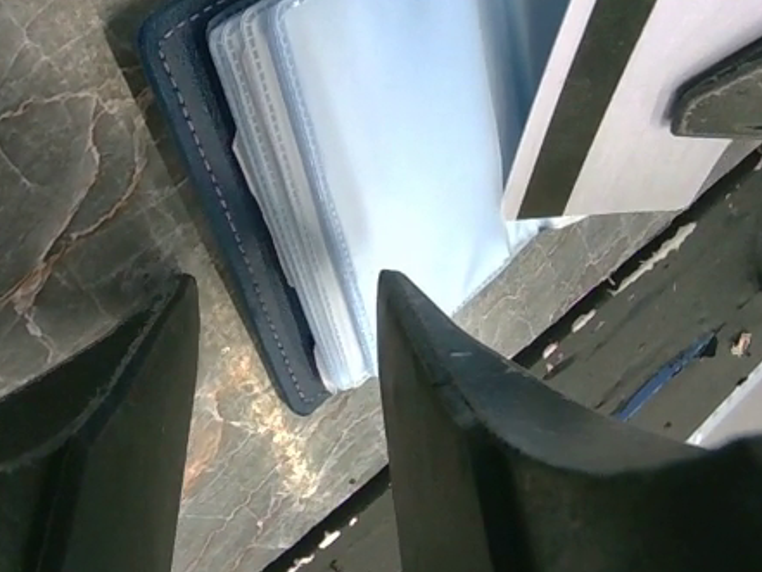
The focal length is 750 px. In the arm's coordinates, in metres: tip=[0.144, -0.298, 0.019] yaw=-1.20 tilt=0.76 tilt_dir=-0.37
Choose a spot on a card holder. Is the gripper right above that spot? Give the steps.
Card holder: at (344, 61)
Spot straight below the gripper: (265, 278)
Offset right in the picture: about 0.011 m
Offset up in the picture: about 0.045 m
Picture right, in the arm's axes = (cos(yaw), sin(yaw)) = (cos(-1.20), sin(-1.20)) = (0.362, -0.932)
Picture up, in the arm's axes = (-sin(yaw), cos(yaw)) = (0.932, 0.362)
Move = offset right * picture right + offset up * picture up = 0.011 * (0.362, -0.932) + 0.045 * (0.932, 0.362) = (0.046, 0.006) m
New position = tip + move = (0.144, -0.298) + (0.046, 0.006) = (0.190, -0.292) m
Length of the move = sqrt(0.046^2 + 0.006^2) = 0.046 m
Lined up (within 0.02 m)? 0.046 >= 0.02, so no
